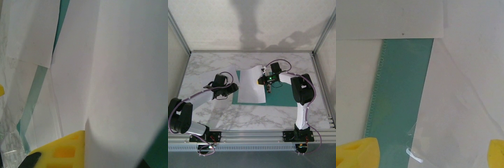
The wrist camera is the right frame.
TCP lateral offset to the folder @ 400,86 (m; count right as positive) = -0.027
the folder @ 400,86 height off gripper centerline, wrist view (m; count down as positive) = -0.005
